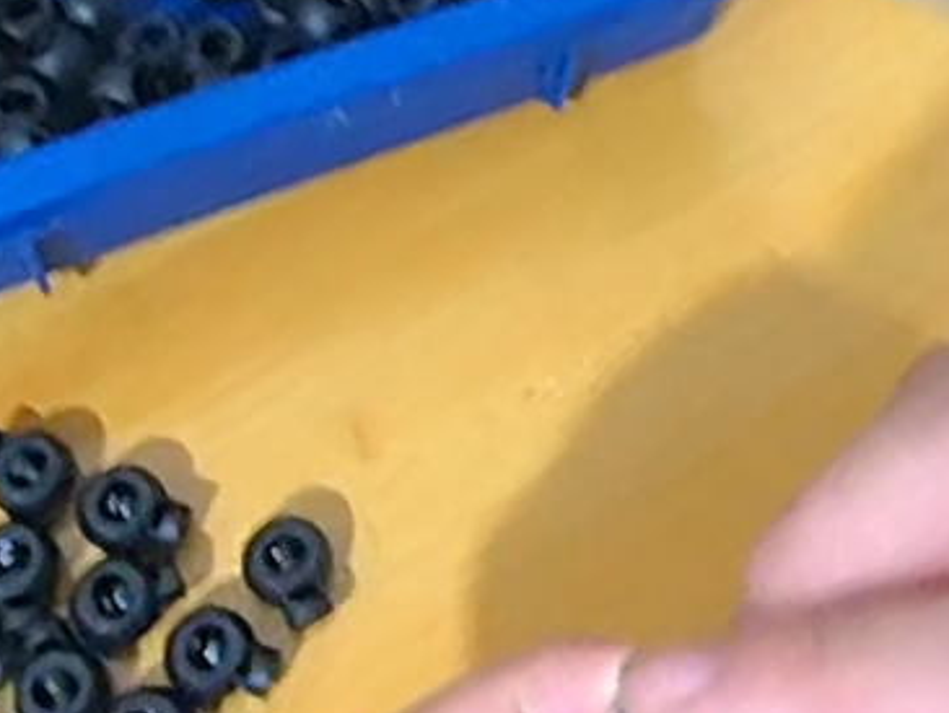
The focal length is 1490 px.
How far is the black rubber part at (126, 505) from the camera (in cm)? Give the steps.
Edges: (75, 514), (190, 514)
Actual span ≈ 2.3 cm
Apparent span = 190 − 75 = 115 px
Distance = focal length × actual span / apparent span = 1490 × 2.3 / 115 = 29.8 cm
